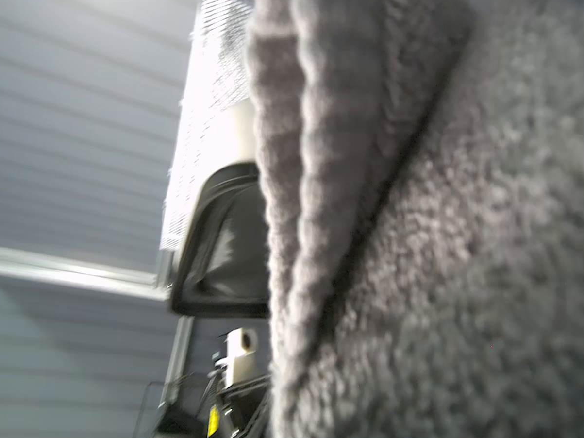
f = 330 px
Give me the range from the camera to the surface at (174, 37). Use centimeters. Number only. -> 42.3
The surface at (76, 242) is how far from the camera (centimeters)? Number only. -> 83.9
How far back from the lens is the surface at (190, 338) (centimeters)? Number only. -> 95.7
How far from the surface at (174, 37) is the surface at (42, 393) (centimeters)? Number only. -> 80.7
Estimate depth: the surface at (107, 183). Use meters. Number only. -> 0.656
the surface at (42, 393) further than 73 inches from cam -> no
